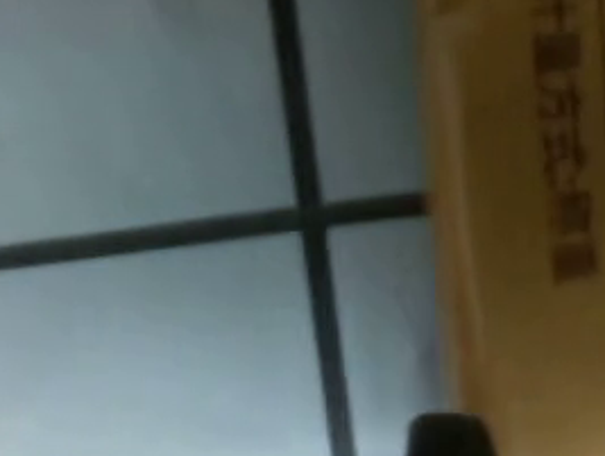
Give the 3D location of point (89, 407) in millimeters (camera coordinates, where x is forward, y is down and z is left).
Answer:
(149, 19, 23)

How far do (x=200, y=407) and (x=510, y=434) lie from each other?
0.113 feet

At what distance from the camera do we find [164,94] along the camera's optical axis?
0.143 meters

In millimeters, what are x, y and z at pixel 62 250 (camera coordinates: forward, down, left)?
(145, 2, 25)

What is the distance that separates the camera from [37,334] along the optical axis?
0.147 metres

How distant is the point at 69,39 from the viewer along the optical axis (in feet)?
0.463

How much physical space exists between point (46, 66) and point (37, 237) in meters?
0.018

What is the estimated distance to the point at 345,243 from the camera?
147 mm

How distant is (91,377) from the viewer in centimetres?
14.8

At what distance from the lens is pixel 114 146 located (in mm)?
143

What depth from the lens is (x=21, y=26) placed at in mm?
141

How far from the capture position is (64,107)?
5.60 inches

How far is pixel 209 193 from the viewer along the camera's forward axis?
5.71 inches

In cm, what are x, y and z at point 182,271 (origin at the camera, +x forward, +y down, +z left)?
(14.6, 0.5, 1.3)
